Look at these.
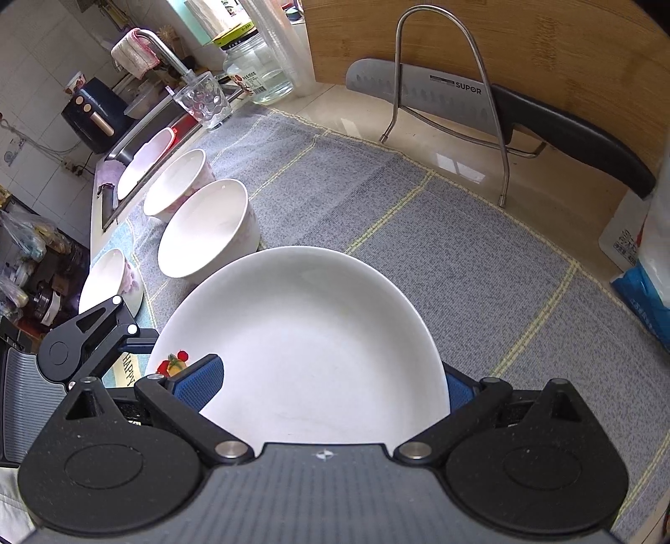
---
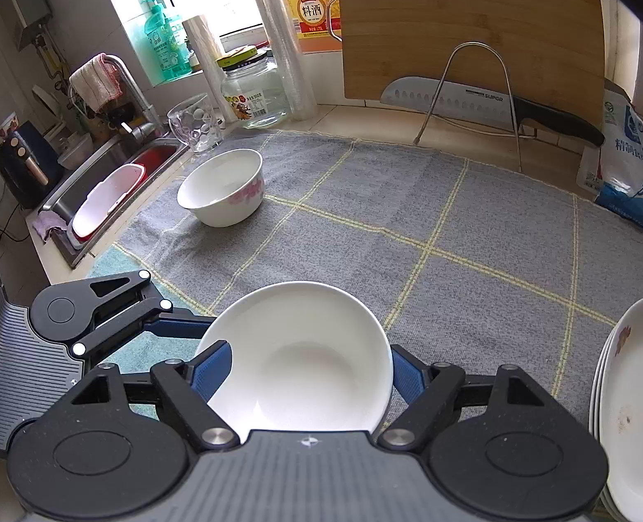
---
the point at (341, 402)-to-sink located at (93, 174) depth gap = 687mm.
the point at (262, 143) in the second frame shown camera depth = 465mm.
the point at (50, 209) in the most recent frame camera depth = 711mm.
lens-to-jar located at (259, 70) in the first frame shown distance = 399mm.
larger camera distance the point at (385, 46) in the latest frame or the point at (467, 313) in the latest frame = The point at (385, 46) in the latest frame.
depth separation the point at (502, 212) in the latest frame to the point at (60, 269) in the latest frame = 146mm.
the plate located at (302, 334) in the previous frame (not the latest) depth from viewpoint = 152mm.
